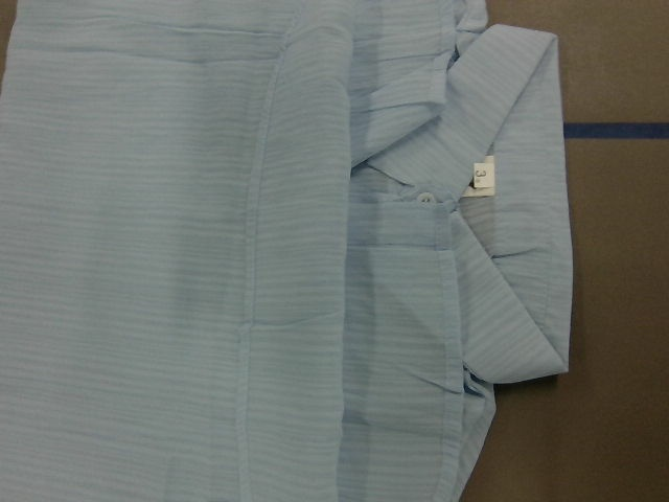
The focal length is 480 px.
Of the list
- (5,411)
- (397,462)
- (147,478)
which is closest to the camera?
(397,462)

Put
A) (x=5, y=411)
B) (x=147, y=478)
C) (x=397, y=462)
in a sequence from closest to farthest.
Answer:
(x=397, y=462), (x=147, y=478), (x=5, y=411)

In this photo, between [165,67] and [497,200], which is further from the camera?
[165,67]

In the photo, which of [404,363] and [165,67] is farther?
[165,67]

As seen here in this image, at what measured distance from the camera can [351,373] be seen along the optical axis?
28.0 cm

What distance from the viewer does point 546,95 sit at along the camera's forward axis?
11.35 inches

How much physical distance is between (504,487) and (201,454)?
0.562 feet

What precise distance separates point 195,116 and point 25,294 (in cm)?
16.7

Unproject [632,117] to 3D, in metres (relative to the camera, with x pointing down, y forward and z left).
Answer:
(-0.077, 0.282, -0.174)

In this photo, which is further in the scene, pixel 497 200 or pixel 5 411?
pixel 5 411

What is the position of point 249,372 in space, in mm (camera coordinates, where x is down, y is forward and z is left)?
(74, 290, 52)

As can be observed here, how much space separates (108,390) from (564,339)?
273 millimetres

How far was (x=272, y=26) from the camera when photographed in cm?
33.3

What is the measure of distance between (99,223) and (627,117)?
0.339m

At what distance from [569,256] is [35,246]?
1.130 ft

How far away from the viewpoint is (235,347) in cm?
29.5

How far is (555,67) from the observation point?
0.289 m

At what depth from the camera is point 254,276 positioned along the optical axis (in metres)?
0.301

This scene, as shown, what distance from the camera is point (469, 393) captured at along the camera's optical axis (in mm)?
267

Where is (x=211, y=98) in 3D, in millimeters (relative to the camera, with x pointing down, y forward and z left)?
(-103, 329, 85)

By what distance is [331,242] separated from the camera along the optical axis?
296mm

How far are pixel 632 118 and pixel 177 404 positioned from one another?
32.0 centimetres

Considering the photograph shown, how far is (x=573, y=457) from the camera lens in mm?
254
